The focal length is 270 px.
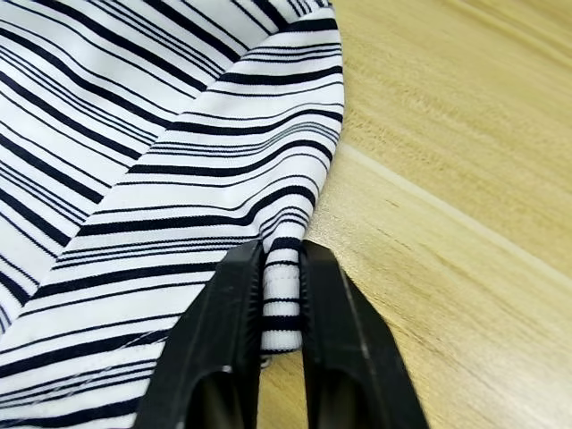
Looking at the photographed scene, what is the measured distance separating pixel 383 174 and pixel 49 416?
14.2cm

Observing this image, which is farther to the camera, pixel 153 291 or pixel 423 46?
pixel 423 46

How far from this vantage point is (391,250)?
0.346 ft

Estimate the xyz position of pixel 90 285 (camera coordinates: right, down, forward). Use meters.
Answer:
(-0.069, 0.020, 0.096)

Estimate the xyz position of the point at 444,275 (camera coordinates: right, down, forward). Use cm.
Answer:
(6.0, 1.7, 10.3)

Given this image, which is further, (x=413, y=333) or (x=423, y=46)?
(x=423, y=46)

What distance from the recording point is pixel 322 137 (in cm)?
10.9

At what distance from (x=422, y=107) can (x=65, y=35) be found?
0.563ft

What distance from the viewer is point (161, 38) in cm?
12.5

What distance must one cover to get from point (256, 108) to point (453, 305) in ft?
0.365

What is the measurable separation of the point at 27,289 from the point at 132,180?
5.4 cm

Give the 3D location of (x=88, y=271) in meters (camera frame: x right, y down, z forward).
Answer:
(-0.072, 0.015, 0.099)

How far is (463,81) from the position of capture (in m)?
0.125

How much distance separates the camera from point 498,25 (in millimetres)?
133

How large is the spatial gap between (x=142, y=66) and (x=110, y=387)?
133 mm

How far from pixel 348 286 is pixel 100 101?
13.9 centimetres

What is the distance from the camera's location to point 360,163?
11.5cm

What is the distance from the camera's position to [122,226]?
10.3cm

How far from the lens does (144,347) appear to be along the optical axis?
0.087m

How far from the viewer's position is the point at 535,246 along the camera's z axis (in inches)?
4.14
